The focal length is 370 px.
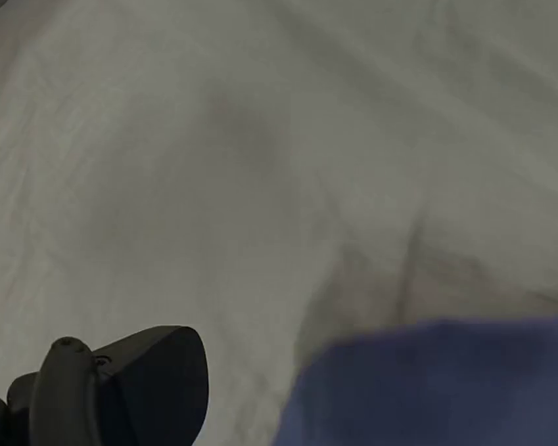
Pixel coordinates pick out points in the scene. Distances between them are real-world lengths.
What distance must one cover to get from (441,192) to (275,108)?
0.306 ft

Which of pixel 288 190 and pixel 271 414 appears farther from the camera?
pixel 288 190

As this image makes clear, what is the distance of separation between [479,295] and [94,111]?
0.763ft

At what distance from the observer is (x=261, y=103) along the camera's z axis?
0.621 ft

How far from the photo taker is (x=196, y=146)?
18.7 centimetres

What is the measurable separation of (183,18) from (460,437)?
286 millimetres

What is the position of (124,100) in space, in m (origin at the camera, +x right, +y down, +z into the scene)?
(-0.098, -0.068, 0.214)

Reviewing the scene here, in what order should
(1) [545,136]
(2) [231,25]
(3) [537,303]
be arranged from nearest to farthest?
(3) [537,303]
(1) [545,136]
(2) [231,25]

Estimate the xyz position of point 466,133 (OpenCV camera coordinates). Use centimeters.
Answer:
(8.9, -4.2, 15.8)

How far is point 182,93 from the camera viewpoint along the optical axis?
0.672ft

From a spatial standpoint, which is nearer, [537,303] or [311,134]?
[537,303]

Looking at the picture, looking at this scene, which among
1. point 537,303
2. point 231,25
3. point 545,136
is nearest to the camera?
point 537,303

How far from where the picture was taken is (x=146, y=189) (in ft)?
0.601

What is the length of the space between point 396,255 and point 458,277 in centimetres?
2.6

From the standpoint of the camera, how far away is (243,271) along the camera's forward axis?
0.511 ft

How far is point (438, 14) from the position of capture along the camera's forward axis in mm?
195

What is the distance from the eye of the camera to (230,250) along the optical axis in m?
0.161

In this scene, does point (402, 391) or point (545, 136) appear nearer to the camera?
point (402, 391)

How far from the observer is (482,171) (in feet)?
0.487

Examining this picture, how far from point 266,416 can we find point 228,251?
0.222 feet

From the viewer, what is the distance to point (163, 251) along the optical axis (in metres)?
0.168

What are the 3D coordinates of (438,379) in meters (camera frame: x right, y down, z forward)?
(0.053, 0.059, 0.122)

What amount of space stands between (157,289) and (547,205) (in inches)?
6.94
